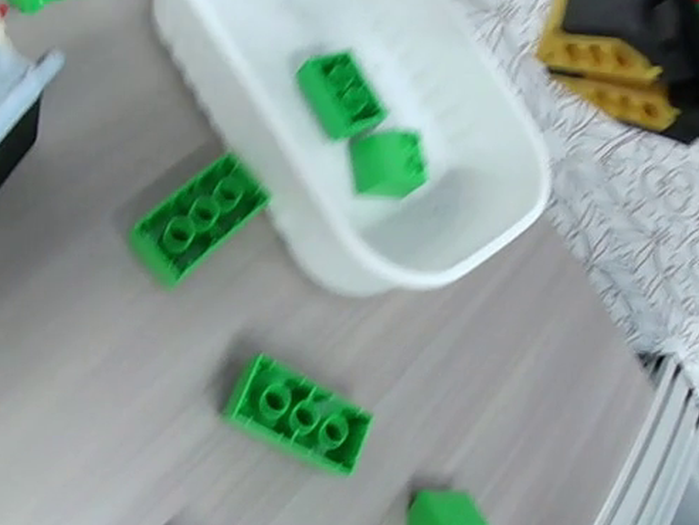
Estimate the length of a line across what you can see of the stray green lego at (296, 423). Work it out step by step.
Actual size ~ 3.2 cm
Endpoints: (283, 450), (316, 385)
Size in pixels = sqrt((316 - 283)**2 + (450 - 385)**2) = 73 px
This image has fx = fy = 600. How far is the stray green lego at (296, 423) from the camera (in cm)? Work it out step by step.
Depth = focal length * actual size / size in pixels = 600 * 3.2 / 73 = 26.3 cm
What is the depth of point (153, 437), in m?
0.252
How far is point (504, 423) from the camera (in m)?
0.355
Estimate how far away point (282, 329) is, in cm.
29.3
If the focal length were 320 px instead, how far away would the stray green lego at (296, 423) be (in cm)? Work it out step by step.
Depth = focal length * actual size / size in pixels = 320 * 3.2 / 73 = 14.0 cm
